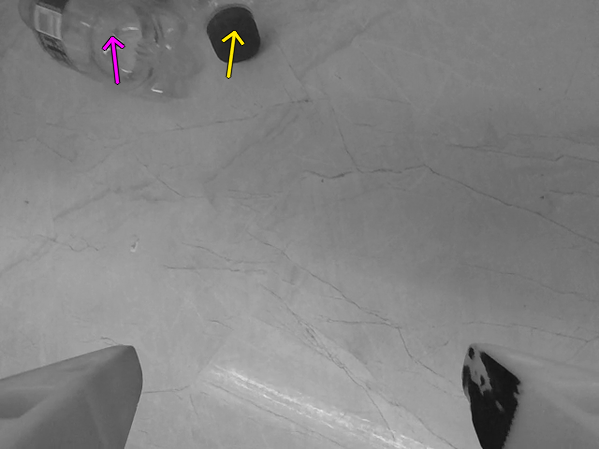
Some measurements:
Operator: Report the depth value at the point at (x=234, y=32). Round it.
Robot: 0.22 m
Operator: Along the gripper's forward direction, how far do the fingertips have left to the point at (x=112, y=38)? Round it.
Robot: 0.18 m
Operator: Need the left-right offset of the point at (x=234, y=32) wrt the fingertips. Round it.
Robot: 0.04 m to the left
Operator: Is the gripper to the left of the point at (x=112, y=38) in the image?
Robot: no
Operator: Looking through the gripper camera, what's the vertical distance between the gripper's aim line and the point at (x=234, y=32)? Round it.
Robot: 0.08 m up
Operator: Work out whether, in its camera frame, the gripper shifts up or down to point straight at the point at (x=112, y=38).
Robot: up
